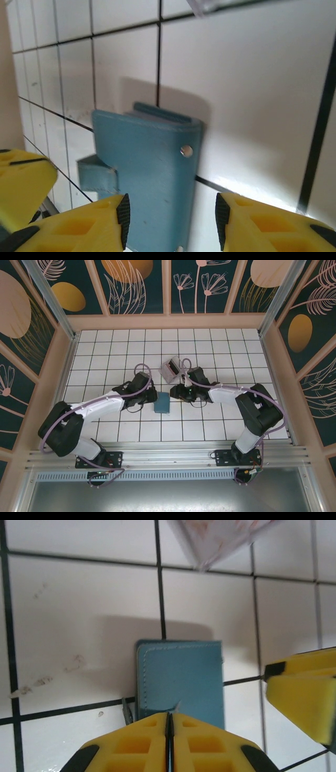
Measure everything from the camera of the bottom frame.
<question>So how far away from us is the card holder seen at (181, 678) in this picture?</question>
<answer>About 13.7 centimeters</answer>
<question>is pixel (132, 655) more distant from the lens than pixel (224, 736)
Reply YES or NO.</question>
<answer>YES</answer>
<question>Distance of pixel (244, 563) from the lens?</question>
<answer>About 19.9 centimeters</answer>
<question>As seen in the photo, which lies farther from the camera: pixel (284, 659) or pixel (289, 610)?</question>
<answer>Pixel (289, 610)</answer>
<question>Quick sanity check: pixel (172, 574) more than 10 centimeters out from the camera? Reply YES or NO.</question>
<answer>YES</answer>
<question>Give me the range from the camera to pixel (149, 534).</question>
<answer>About 16.0 centimeters</answer>
